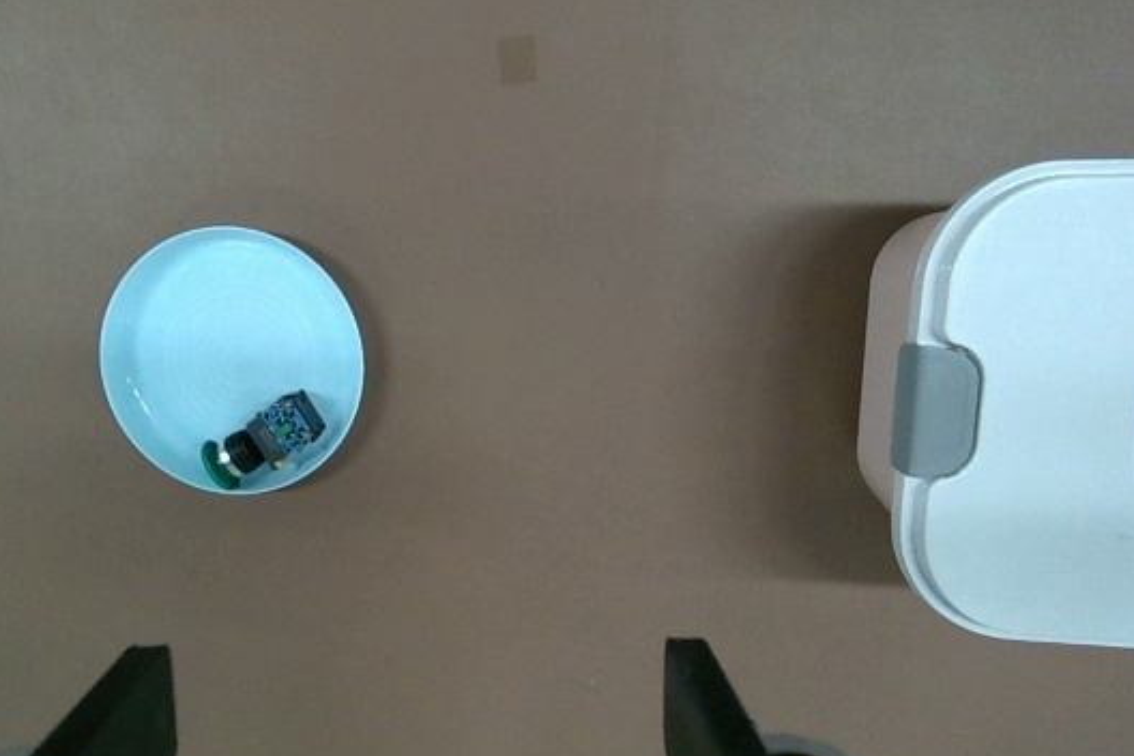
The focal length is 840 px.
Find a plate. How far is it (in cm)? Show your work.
Position in the image: (205, 344)
Edge pixels: (135, 263), (330, 458)
Size in the image = sqrt((330 - 135)^2 + (458 - 263)^2) = 276 px
Real size: about 18.8 cm
Distance from the camera = focal length * real size / size in the image = 840 * 18.8 / 276 = 57.2 cm
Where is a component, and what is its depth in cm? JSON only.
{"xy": [265, 434], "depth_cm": 55.8}
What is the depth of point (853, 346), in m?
0.548
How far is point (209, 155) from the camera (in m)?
0.569
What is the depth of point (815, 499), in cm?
56.5
